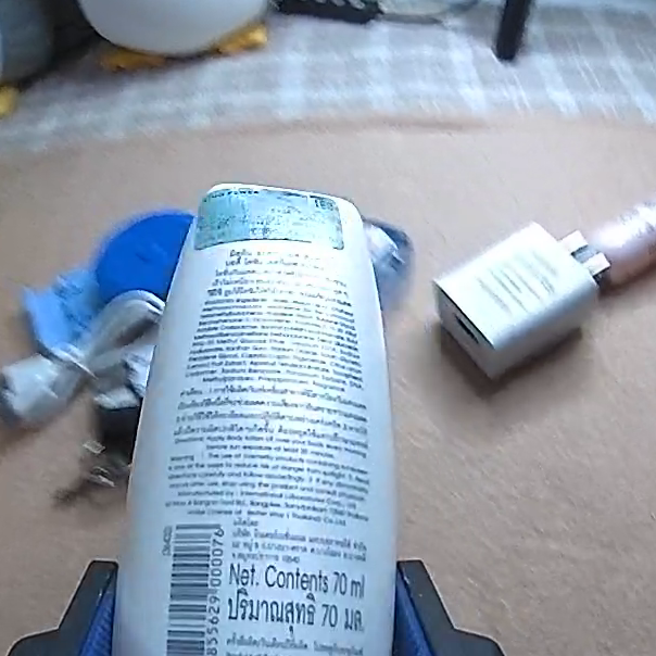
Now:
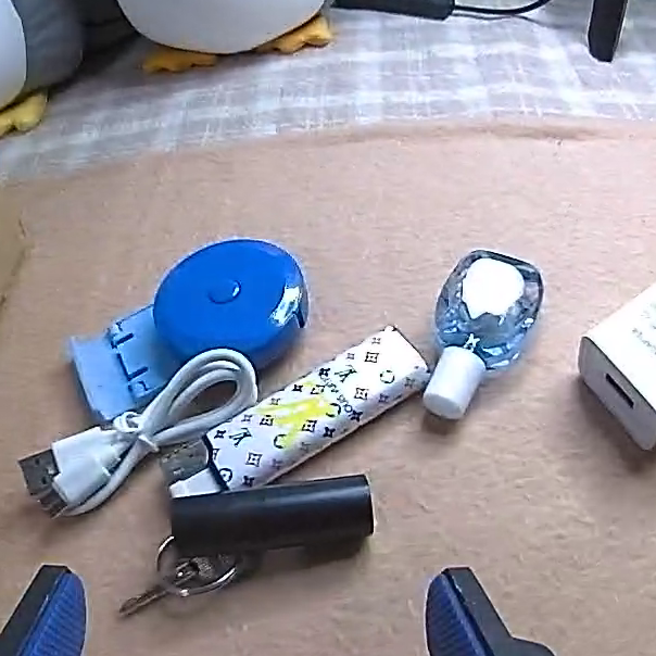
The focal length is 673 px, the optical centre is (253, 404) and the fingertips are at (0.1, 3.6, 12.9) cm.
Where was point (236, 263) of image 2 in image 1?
[163, 231]
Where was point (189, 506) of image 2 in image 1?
[113, 416]
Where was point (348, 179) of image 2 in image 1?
[263, 163]
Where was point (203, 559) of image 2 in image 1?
[121, 457]
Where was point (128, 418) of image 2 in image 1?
[67, 348]
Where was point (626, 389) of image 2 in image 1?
[470, 328]
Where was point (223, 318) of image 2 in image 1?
[149, 274]
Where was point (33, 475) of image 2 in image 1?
out of view
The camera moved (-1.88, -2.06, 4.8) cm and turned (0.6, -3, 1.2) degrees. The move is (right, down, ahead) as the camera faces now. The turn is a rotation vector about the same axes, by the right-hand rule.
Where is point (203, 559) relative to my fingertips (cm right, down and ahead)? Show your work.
Match in image 1: (121, 457)
Lens distortion: small
Corrected for the turn = (121, 457) rotated by (-0.6, 3, -1.2) degrees = (158, 466)
Shift in y = 466 - 559 = -93 px
Pixels from centre = 466 - 404 = 62 px
Depth = (focal length * move down - pixels from centre * move ahead) / shift = (673 * (-2.06) - 62 * 4.8) / (-93) = (-1386.38 - 297.6) / (-93) = -1683.98 / (-93) = 18.1 cm
Right of the camera = (x - centre x) * depth / focal length = (203 - 253) * 18.1 / 673 = -1.3 cm
Down from the camera = (y - centre y) * depth / focal length = (559 - 404) * 18.1 / 673 = 4.2 cm
From the fingertips = (right, down, depth) - fingertips = (-1.3, 4.2, 18.1) - (0.1, 3.6, 12.9) = (-1.4, 0.6, 5.2) cm
Would closing now pinch that exact spot? no
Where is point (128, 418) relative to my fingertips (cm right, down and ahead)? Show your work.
Match in image 1: (67, 348)
Lens distortion: small
Corrected for the turn = (67, 348) rotated by (-0.6, 3, -1.2) degrees = (104, 359)
Shift in y = 359 - 418 = -59 px
Pixels from centre = 359 - 404 = -45 px
Depth = (focal length * move down - pixels from centre * move ahead) / shift = (673 * (-2.06) - (-45) * 4.8) / (-59) = (-1386.38 - (-216)) / (-59) = -1170.38 / (-59) = 19.8 cm
Right of the camera = (x - centre x) * depth / focal length = (128 - 253) * 19.8 / 673 = -3.7 cm
Down from the camera = (y - centre y) * depth / focal length = (418 - 404) * 19.8 / 673 = 0.4 cm
From the fingertips = (right, down, depth) - fingertips = (-3.7, 0.4, 19.8) - (0.1, 3.6, 12.9) = (-3.8, -3.2, 6.9) cm
Would closing now pinch that exact spot? no
